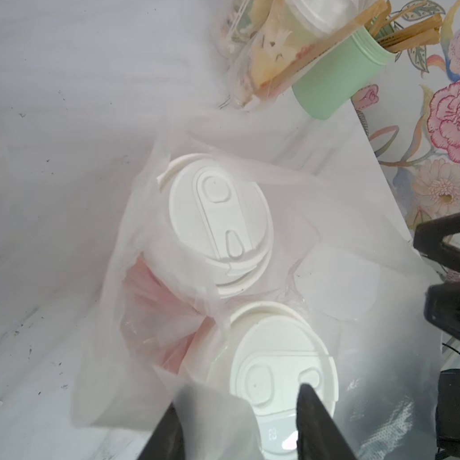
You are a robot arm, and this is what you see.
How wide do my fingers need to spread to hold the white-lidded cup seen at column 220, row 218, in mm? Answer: roughly 81 mm
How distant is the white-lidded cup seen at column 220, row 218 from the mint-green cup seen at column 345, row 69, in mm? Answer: 429 mm or so.
